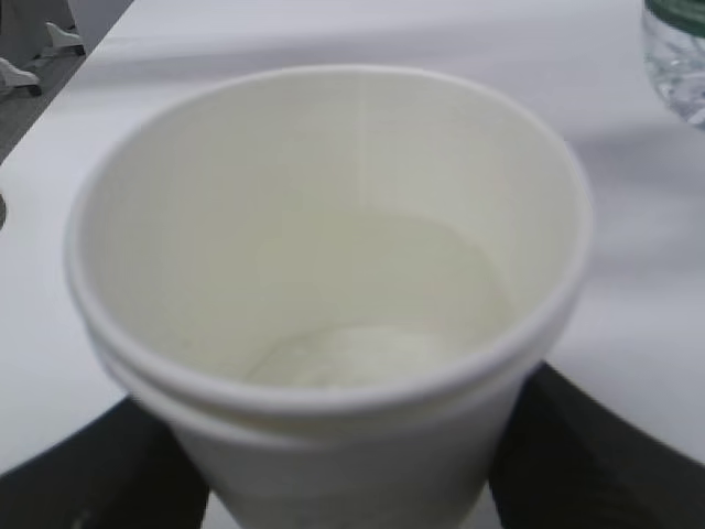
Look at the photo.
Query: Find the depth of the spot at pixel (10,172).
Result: 327 millimetres.
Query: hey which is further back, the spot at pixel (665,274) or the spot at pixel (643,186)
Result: The spot at pixel (643,186).
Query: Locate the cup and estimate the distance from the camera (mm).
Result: (331,331), 143 millimetres
